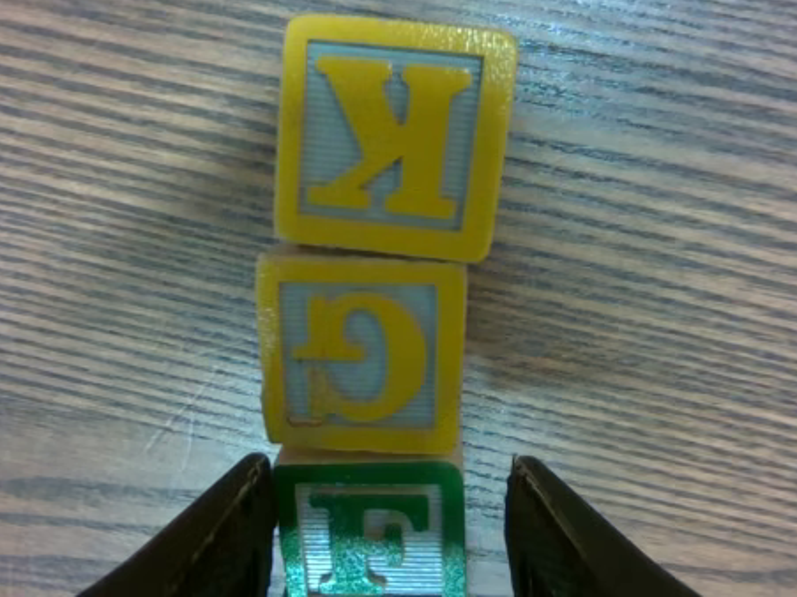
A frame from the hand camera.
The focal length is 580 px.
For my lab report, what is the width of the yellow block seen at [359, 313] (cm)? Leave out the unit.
2.9
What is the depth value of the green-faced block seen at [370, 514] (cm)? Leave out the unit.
8.7
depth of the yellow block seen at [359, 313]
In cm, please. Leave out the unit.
8.1
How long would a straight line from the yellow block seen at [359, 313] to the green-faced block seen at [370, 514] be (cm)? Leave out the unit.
3.2
